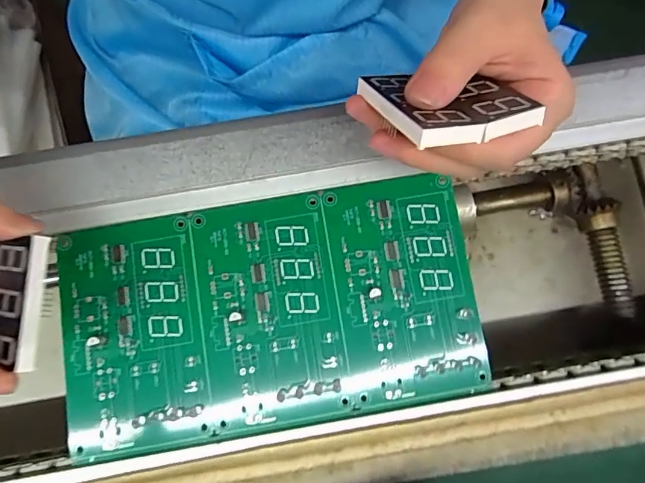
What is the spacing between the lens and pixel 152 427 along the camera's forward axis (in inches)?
10.13

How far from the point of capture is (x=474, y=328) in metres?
0.26

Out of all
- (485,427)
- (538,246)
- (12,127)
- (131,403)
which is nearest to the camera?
(485,427)

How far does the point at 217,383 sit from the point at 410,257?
12.7 cm

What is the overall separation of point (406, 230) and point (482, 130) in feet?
0.32

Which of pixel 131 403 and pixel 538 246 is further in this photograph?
pixel 538 246

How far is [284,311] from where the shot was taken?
0.857 ft

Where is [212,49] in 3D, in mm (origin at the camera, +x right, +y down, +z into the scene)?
(-93, -162, 387)

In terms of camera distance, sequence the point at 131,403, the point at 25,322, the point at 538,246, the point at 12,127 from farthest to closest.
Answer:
the point at 12,127
the point at 538,246
the point at 131,403
the point at 25,322

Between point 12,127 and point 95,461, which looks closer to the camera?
point 95,461

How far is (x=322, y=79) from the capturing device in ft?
1.29

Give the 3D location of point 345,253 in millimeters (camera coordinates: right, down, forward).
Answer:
(14, 7, 263)

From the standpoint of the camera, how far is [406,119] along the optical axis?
176 millimetres

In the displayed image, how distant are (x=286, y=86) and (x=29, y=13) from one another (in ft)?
1.94

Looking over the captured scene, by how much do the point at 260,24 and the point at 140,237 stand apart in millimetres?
197

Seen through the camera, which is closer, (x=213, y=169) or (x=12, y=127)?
(x=213, y=169)

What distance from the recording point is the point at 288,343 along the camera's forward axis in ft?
0.85

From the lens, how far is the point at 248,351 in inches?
10.22

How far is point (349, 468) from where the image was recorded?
0.24 metres

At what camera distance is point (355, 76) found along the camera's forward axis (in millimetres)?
399

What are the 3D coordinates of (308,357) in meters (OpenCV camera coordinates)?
(-0.008, 0.064, 0.258)

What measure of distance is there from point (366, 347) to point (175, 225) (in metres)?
0.13

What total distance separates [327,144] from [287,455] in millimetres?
168
